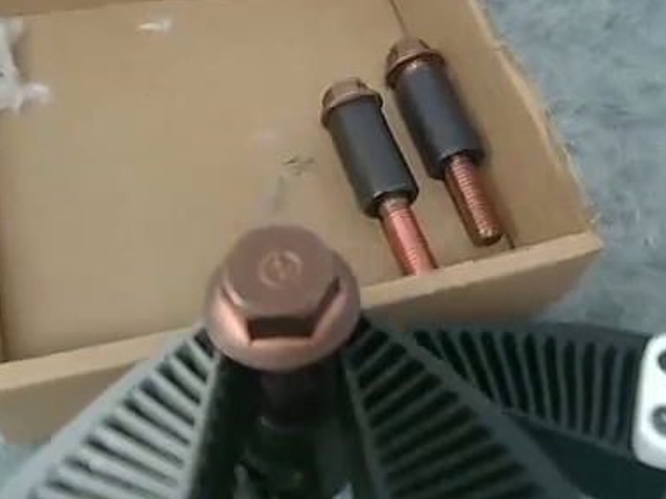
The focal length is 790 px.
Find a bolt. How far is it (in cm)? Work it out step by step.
Pixel: (282, 299)
Edge pixels: (235, 361), (327, 246)
Size in pixels = sqrt((327 - 235)**2 + (361 - 246)**2) = 147 px
Actual size ~ 1.9 cm
Distance from the camera = focal length * actual size / size in pixels = 790 * 1.9 / 147 = 10.2 cm
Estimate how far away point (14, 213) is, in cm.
23.0
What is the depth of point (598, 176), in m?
0.262
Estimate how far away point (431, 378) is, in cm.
9.7
